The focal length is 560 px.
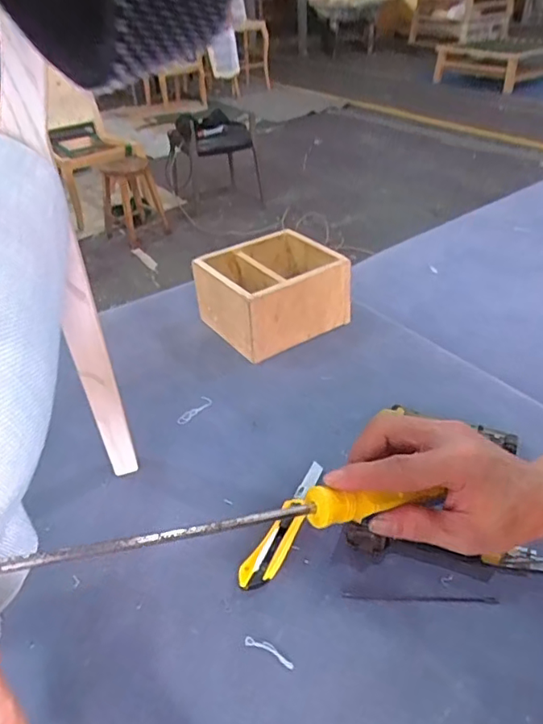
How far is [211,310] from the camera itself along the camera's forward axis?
3.308 ft

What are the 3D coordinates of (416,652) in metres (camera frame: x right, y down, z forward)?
(0.145, 0.291, 0.560)

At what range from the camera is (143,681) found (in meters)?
0.555

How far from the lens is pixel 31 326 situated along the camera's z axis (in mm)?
314

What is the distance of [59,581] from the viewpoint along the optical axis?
63.6cm

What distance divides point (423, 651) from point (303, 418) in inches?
14.70

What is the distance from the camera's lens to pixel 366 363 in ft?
3.131

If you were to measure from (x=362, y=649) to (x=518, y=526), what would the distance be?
0.992ft

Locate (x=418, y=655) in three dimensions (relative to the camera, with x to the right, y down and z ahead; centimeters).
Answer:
(14.7, 29.3, 55.8)

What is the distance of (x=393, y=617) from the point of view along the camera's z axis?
1.941ft

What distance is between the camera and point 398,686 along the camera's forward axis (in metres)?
0.538

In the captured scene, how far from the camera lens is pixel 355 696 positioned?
1.757 ft

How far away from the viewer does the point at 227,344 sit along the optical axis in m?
1.006

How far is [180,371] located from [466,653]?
58.6 cm

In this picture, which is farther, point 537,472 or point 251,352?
point 251,352

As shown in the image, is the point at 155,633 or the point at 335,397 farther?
the point at 335,397

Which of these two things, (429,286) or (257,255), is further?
(429,286)

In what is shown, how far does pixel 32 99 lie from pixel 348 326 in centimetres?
67.2

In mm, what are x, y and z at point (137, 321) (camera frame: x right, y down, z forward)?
(-254, -77, 1061)

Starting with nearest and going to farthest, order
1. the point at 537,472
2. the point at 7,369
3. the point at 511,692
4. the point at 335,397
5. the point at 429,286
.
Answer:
the point at 7,369 → the point at 537,472 → the point at 511,692 → the point at 335,397 → the point at 429,286

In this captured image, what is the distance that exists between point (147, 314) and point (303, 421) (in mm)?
426

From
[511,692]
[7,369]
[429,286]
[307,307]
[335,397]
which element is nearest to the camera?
[7,369]

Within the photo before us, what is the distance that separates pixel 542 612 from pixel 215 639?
34.5cm
